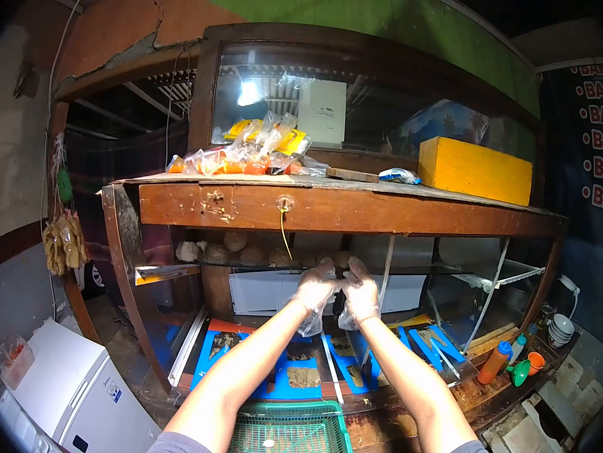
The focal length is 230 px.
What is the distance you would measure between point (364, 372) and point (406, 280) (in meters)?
0.416

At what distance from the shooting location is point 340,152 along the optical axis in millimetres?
699

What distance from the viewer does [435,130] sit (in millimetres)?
2130

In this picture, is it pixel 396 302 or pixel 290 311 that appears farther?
pixel 396 302

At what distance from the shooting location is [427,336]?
0.670 metres

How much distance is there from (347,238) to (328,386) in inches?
17.98

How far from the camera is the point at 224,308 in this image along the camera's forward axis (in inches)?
30.56

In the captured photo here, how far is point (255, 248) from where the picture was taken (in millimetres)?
618

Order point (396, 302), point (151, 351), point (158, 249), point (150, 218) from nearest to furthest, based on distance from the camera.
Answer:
1. point (150, 218)
2. point (151, 351)
3. point (158, 249)
4. point (396, 302)

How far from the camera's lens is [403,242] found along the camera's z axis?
809 mm

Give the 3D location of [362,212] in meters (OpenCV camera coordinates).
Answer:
(0.094, -0.021, 0.354)

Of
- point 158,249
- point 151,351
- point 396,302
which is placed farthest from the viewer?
point 396,302

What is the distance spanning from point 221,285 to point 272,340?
464 millimetres

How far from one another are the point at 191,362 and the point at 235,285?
1.027 feet

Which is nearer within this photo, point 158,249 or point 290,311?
point 290,311

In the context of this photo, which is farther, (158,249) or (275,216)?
(158,249)

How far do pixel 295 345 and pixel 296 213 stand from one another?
50.1cm

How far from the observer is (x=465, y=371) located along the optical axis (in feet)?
1.550

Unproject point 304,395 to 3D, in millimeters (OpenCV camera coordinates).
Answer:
(7, 418, 466)

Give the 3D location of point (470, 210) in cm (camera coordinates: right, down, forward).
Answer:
(33.5, -3.0, 37.3)

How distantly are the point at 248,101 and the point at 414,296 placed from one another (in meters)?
1.932

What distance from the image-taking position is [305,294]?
438mm

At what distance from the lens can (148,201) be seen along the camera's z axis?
31.8 cm
